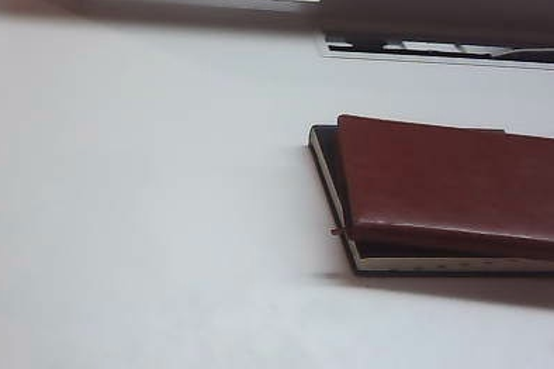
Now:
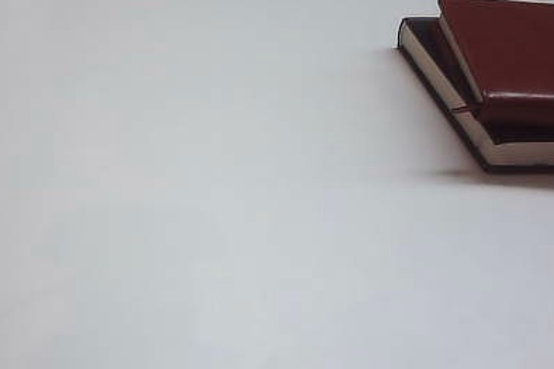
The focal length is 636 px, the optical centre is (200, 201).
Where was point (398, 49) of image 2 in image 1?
[309, 148]
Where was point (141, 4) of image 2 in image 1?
[101, 90]
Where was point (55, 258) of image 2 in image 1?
[31, 352]
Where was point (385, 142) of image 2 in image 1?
[286, 245]
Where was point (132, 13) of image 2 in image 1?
[94, 100]
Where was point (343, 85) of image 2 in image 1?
[261, 185]
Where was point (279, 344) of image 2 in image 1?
out of view
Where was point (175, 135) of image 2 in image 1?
[124, 235]
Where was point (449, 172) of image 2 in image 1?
[328, 275]
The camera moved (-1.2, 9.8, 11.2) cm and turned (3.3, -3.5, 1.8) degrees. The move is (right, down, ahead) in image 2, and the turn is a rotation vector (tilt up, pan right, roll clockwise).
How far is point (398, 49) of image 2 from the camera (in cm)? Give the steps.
Match in image 1: (309, 148)
Lens distortion: small
Without the rotation = (309, 148) rotated by (-3.3, 3.5, -1.8) degrees = (348, 180)
Parallax in y = 180 − 49 = 131 px
Pixels from centre = 180 − 201 = -21 px
Depth = (focal length × move down − pixels from centre × move ahead) / parallax = (636 × 9.8 − (-21) × 11.2) / 131 = (6232.8 − (-235.2)) / 131 = 6468 / 131 = 49.4 cm
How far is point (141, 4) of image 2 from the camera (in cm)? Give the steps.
Match in image 1: (101, 90)
Lens distortion: small
Without the rotation = (101, 90) rotated by (-3.3, 3.5, -1.8) degrees = (138, 131)
Parallax in y = 131 − 4 = 127 px
Pixels from centre = 131 − 201 = -70 px
Depth = (focal length × move down − pixels from centre × move ahead) / parallax = (636 × 9.8 − (-70) × 11.2) / 127 = (6232.8 − (-784)) / 127 = 7016.8 / 127 = 55.3 cm
